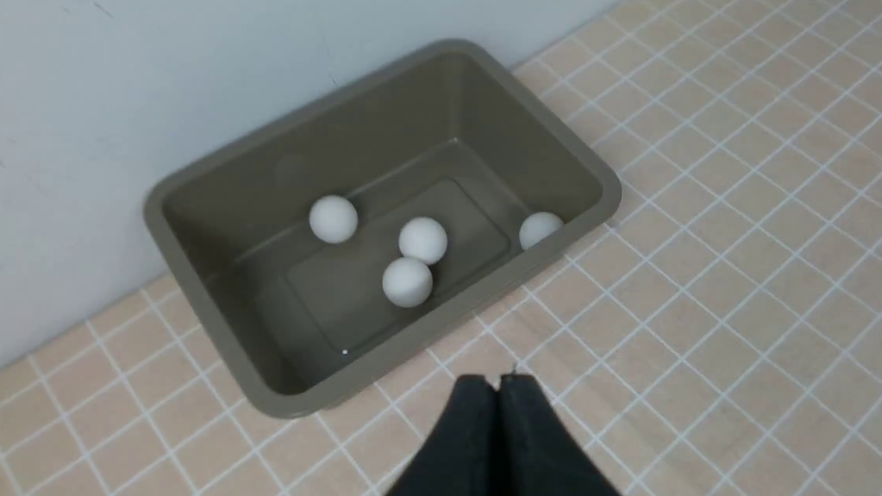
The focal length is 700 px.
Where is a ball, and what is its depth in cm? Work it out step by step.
Position in the image: (333, 212)
Edge pixels: (309, 211), (355, 227)
Size in pixels = sqrt((355 - 309)^2 + (227 - 211)^2) = 49 px
True size: about 4.0 cm
Distance from the camera = focal length * true size / size in pixels = 700 * 4.0 / 49 = 57.1 cm
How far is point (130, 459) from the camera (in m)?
0.515
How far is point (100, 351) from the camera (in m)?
0.563
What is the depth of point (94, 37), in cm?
43.4
